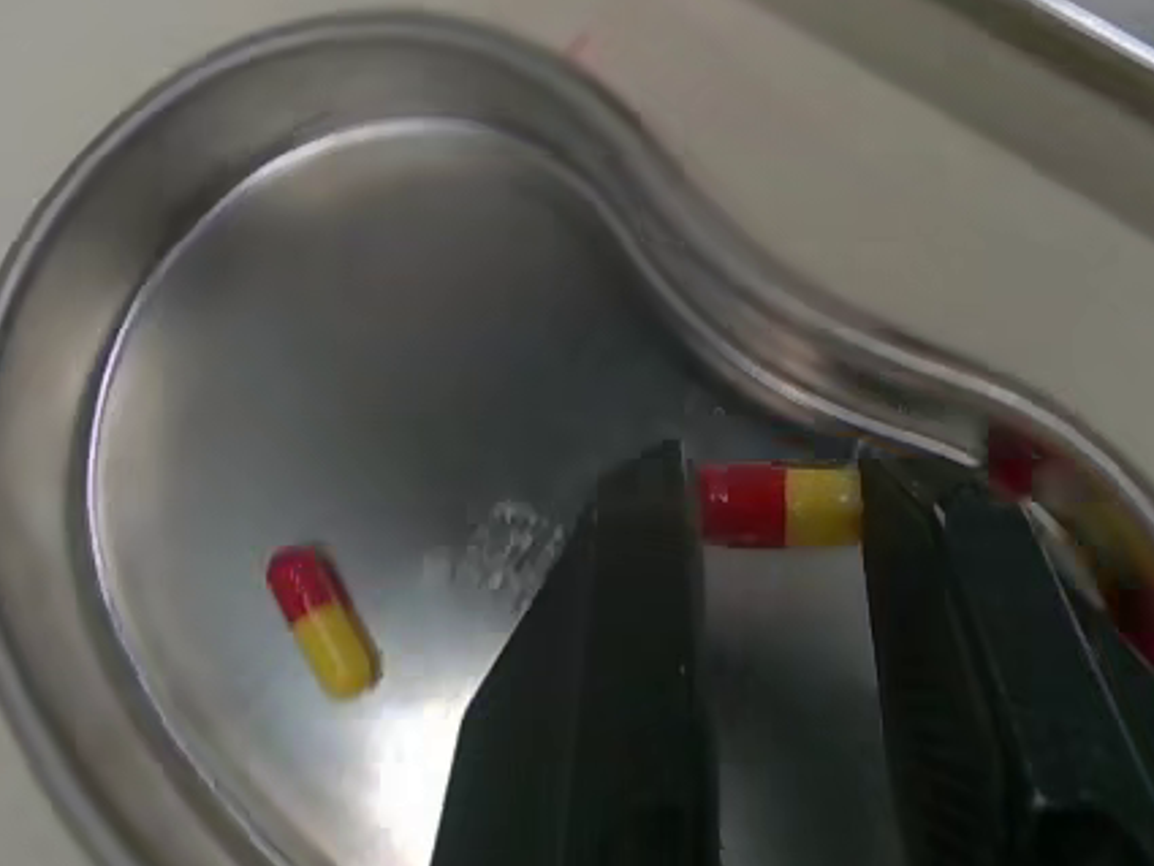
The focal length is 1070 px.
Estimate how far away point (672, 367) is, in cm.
16.0
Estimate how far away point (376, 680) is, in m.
0.154
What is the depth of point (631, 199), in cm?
15.5
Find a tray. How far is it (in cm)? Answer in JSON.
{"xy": [373, 283], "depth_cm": 16.7}
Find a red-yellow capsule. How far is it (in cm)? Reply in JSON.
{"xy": [338, 650], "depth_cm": 15.1}
